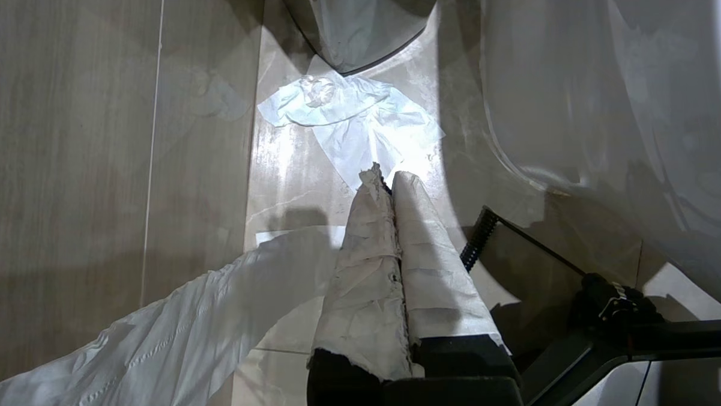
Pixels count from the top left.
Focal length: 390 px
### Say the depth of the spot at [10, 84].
Close to 179 mm.

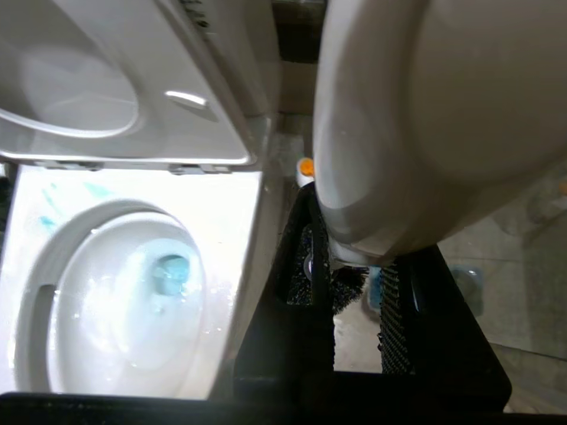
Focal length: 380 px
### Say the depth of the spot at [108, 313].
Close to 699 mm.

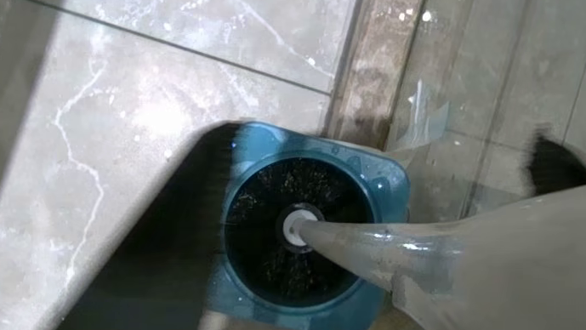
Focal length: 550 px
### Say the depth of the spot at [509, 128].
Close to 465 mm.

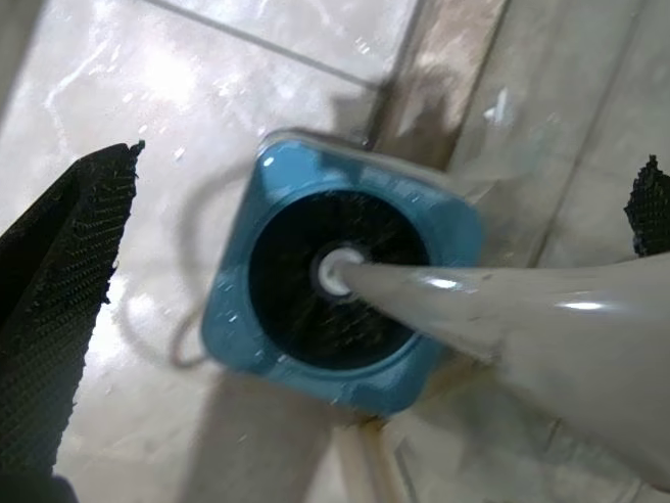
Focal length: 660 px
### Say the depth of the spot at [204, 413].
Close to 469 mm.

